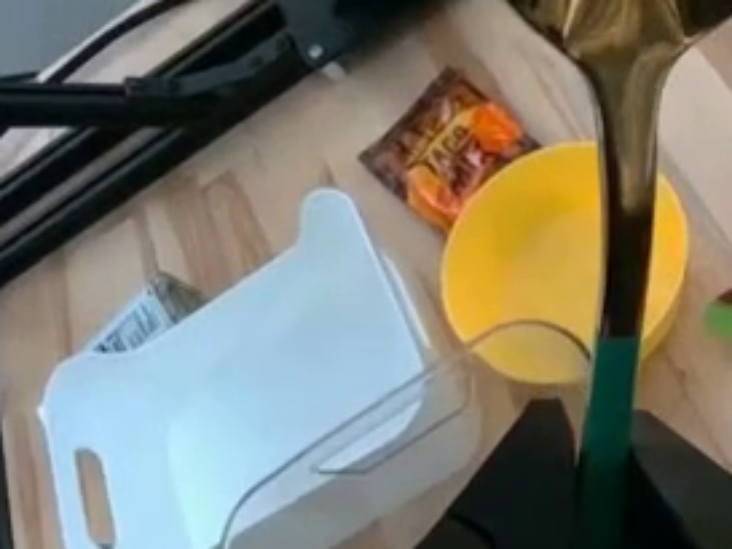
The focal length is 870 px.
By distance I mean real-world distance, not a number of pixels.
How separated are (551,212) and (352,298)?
0.351ft

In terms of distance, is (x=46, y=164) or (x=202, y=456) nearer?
(x=202, y=456)

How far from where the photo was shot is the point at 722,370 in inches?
14.88

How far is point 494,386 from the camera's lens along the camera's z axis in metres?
0.433

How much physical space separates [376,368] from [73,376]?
0.580ft

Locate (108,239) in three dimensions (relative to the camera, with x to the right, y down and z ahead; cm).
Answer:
(-17.2, -2.3, 63.4)

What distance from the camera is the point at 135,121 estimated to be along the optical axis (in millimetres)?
590

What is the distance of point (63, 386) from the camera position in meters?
0.481

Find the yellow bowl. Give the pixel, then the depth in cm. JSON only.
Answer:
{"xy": [561, 258], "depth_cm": 42.7}

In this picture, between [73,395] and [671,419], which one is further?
[73,395]

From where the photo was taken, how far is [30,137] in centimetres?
71.3

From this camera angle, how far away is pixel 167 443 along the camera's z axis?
479 mm

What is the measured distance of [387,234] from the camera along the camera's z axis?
1.672 ft

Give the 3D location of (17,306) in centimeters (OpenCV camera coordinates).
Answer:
(-23.9, 2.3, 65.4)

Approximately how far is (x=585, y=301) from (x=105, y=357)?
0.830 feet

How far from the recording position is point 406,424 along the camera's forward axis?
1.178ft

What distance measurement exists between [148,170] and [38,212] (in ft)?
0.307

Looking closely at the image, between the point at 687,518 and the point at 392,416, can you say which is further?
the point at 392,416
